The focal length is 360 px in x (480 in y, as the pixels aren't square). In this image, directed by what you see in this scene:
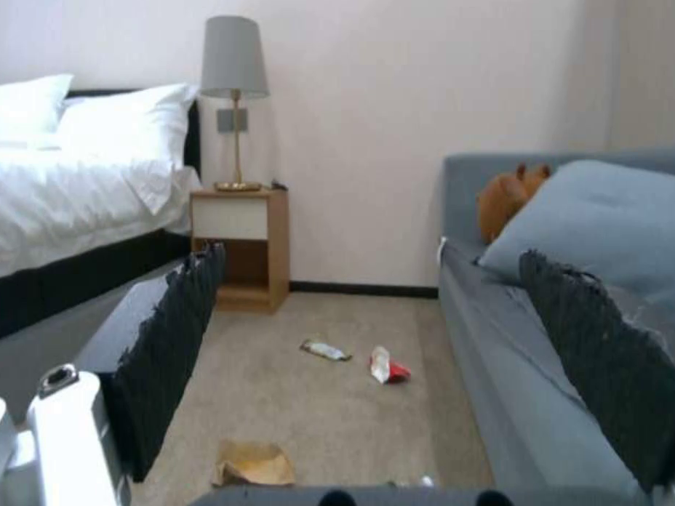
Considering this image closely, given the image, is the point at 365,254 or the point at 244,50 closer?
the point at 244,50

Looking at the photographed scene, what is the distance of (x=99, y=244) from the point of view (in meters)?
1.208

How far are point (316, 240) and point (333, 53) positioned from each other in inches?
29.31

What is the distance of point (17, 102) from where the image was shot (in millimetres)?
1860

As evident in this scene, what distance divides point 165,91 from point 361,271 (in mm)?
1259

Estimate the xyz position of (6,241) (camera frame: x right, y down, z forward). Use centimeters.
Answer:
(-82.7, -2.1, 89.2)

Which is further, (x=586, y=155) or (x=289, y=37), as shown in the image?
(x=289, y=37)

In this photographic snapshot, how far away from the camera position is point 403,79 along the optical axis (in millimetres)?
1808

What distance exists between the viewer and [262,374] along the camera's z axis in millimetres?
1224

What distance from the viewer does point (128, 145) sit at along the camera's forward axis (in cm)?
164.0

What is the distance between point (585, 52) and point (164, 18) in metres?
2.162

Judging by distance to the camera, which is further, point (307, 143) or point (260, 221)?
point (307, 143)

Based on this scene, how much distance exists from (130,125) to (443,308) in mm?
1628

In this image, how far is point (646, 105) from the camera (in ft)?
4.766

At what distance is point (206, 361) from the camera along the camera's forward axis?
1288 millimetres

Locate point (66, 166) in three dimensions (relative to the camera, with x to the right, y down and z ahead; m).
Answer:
(-0.850, -0.203, 1.115)

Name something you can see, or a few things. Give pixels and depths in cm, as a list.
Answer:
- flat snack wrapper [326,350]: 134.8 cm
- red-white wrapper [386,367]: 119.2 cm

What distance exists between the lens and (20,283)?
97.2 cm
